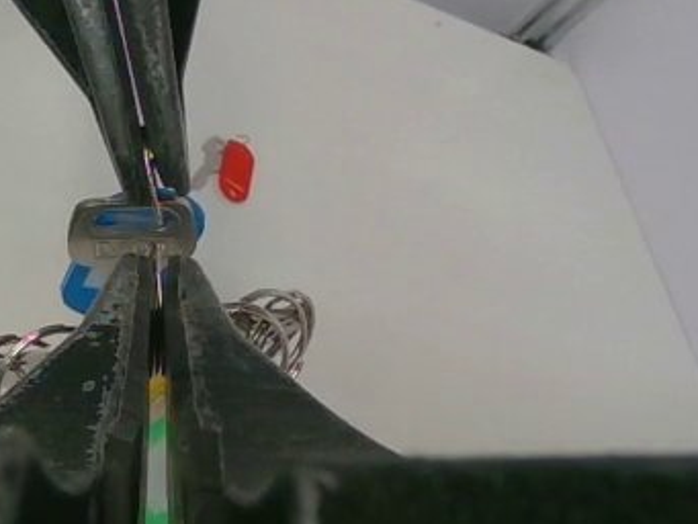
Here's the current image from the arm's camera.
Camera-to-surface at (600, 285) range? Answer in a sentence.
Seen from the camera, the surface at (600, 285) lies at a depth of 74.3 cm.

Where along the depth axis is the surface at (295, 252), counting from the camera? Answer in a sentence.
The surface at (295, 252) sits 55.4 cm from the camera.

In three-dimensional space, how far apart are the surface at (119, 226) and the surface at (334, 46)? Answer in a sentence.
The surface at (334, 46) lies at a distance from the surface at (119, 226) of about 57.4 cm.

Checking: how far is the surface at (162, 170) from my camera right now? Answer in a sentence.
The z-distance from the camera to the surface at (162, 170) is 15.3 cm.

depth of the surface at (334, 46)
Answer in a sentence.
The distance between the lens and the surface at (334, 46) is 70.2 cm.

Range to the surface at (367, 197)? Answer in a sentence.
In this image, the depth of the surface at (367, 197) is roughly 62.6 cm.

